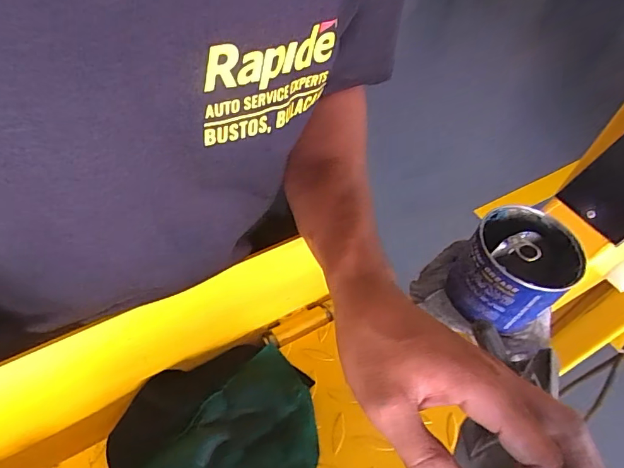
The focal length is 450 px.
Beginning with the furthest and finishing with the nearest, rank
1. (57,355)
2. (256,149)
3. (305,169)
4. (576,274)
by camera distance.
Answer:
(576,274) → (305,169) → (57,355) → (256,149)

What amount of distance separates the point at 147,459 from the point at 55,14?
305 millimetres

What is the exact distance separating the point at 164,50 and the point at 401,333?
0.192 m

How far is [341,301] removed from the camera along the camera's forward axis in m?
0.292

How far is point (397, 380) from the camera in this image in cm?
25.2

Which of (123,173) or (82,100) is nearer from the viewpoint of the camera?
(82,100)

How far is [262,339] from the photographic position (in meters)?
0.415

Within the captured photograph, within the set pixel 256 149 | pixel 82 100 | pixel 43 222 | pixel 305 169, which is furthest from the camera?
pixel 305 169

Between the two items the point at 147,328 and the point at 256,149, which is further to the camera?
the point at 147,328

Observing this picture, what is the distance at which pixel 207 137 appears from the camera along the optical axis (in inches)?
9.92

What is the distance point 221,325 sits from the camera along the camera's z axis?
39.1 cm

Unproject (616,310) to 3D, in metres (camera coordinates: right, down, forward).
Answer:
(0.503, 0.126, 0.774)

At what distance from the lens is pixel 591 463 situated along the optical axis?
0.821 feet

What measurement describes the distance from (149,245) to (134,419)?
6.66 inches

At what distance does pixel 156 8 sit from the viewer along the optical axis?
0.186 m

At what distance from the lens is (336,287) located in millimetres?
301

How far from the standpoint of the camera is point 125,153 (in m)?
0.229

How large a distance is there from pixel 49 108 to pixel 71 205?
55 mm

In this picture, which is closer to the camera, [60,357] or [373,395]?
[373,395]

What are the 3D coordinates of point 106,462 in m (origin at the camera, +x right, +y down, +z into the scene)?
(-0.154, 0.172, 0.331)

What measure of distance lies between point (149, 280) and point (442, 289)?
13.30 inches

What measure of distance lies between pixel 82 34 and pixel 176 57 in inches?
1.62

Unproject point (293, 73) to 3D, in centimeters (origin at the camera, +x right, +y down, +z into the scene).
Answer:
(-1.1, -9.2, 25.9)
